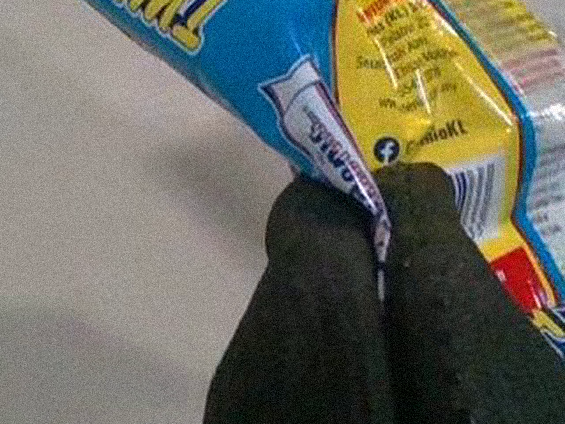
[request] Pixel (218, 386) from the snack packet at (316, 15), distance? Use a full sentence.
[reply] The actual distance between pixel (218, 386) and the snack packet at (316, 15) is close to 5.6 cm.
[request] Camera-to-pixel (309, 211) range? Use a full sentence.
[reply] From the viewpoint of this photo, pixel (309, 211) is 8.5 cm away.
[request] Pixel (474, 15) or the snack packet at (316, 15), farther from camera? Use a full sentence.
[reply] Given pixel (474, 15) and the snack packet at (316, 15), the farther one from the lens is pixel (474, 15).
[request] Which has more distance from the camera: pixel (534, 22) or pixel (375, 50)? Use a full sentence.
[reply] Out of pixel (375, 50) and pixel (534, 22), the one further from the camera is pixel (534, 22).
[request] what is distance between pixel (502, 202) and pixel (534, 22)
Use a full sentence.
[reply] In the real scene, pixel (502, 202) and pixel (534, 22) are separated by 4.2 cm, point to point.
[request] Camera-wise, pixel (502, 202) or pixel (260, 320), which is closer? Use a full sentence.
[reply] In the comparison between pixel (502, 202) and pixel (260, 320), the closer to the camera is pixel (260, 320).
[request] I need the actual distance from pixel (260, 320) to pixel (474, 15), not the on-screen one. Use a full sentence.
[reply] Between pixel (260, 320) and pixel (474, 15), the distance is 8.0 cm.
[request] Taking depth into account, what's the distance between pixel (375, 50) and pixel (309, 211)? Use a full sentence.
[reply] Measured point to point, pixel (375, 50) and pixel (309, 211) are 3.3 cm apart.
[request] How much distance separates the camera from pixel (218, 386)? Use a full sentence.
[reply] Seen from the camera, pixel (218, 386) lies at a depth of 6.8 cm.
